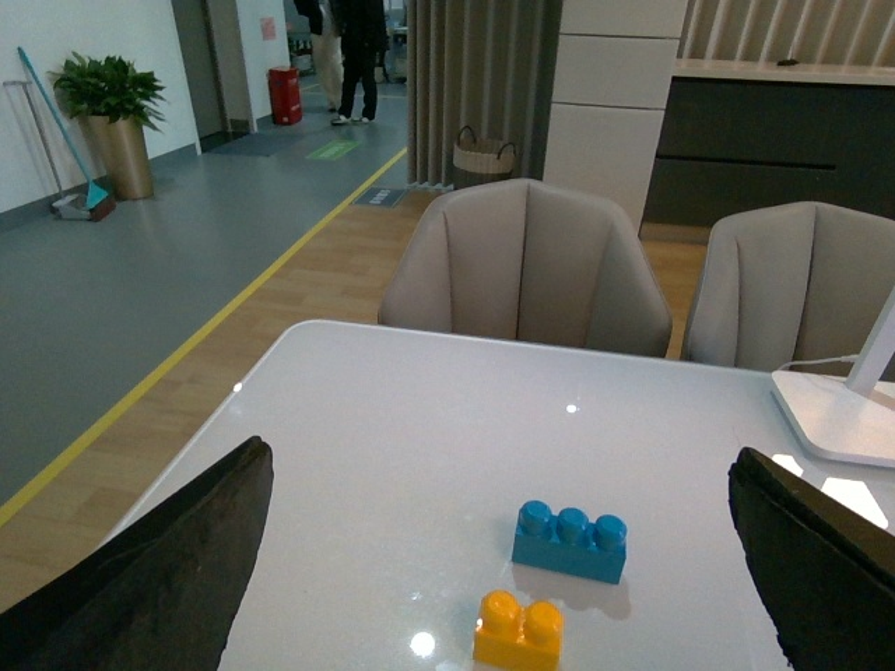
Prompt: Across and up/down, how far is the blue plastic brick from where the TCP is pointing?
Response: 3.5 inches to the right / 12.2 inches down

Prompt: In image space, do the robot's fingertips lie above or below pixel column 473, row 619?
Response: above

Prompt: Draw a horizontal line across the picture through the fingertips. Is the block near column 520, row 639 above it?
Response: no

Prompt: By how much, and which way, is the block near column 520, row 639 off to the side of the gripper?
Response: 1.7 inches to the right

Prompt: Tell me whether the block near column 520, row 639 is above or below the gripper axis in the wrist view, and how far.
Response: 12.1 inches down

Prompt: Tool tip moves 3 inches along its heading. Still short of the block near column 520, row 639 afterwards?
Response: yes

